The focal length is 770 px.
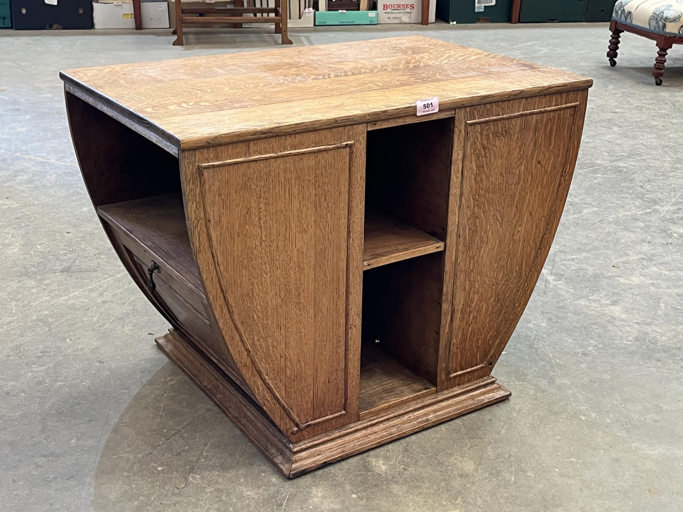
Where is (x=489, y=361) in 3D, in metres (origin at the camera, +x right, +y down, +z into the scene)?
(0.40, 0.28, 2.07)

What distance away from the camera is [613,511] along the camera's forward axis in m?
1.70

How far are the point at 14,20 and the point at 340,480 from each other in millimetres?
6356

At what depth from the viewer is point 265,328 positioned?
5.41 ft

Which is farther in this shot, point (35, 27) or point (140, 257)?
point (35, 27)

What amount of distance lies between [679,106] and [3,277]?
165 inches

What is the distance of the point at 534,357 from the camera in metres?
2.30

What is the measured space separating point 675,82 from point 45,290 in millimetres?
4741

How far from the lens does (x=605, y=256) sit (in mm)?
2924

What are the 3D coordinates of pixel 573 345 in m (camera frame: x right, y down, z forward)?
(0.71, 0.28, 2.35)

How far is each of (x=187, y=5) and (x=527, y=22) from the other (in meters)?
3.34

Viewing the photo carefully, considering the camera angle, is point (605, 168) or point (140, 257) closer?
point (140, 257)

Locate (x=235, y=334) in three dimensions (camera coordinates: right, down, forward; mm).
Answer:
(-222, 164, 1609)

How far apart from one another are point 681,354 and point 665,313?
0.80 ft

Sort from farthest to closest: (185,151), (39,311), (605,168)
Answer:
(605,168) → (39,311) → (185,151)

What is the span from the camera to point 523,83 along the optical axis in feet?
5.79

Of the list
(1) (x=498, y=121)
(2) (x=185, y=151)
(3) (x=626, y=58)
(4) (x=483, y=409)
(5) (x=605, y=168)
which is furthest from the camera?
(3) (x=626, y=58)

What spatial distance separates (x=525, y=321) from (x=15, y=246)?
74.8 inches

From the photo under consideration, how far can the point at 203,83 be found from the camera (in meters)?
1.78

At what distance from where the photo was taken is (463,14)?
7.49m

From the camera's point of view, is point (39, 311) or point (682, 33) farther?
point (682, 33)

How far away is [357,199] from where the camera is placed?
1.62 m

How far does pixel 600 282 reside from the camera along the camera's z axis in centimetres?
272
